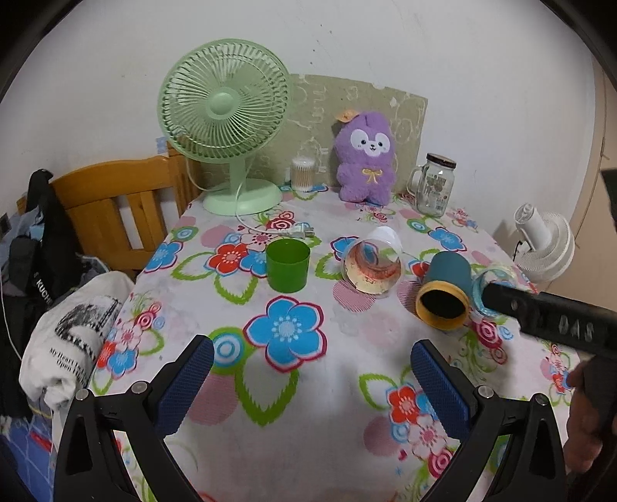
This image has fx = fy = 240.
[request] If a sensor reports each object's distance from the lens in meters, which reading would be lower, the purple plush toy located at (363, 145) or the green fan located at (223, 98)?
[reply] the green fan
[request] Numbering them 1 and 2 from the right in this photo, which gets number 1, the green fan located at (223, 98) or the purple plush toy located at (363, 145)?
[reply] the purple plush toy
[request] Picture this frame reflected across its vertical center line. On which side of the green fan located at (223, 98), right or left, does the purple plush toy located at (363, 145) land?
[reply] left
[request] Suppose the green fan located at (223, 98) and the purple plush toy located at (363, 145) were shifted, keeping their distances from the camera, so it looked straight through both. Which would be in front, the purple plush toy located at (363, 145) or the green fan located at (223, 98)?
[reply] the green fan
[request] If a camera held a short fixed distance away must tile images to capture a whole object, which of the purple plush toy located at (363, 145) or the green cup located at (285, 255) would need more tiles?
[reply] the purple plush toy
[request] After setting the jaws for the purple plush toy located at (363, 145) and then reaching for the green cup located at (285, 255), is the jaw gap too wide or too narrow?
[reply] too wide
